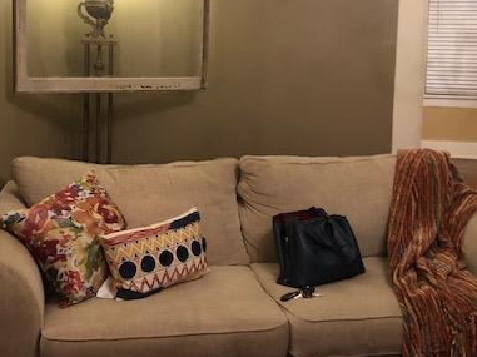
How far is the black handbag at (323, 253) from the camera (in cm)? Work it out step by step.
Opposite edges: (275, 248), (359, 248)
Actual size ≈ 31.1 cm
Size in pixels = 359 - 275 = 84 px
Focal length ≈ 620 px
Depth = focal length × actual size / size in pixels = 620 × 31.1 / 84 = 229.5 cm
